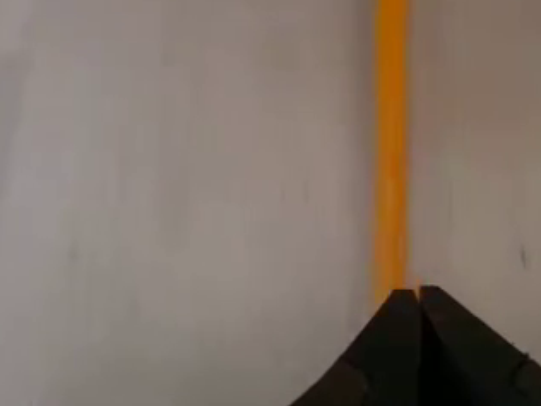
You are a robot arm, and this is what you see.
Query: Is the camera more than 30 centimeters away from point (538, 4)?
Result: no
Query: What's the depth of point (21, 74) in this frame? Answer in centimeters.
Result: 15.6 centimeters
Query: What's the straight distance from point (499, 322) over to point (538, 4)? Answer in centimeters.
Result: 8.0 centimeters
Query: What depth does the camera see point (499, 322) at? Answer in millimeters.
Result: 114 millimeters
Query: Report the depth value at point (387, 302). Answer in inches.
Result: 3.7 inches
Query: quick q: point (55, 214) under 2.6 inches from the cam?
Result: no
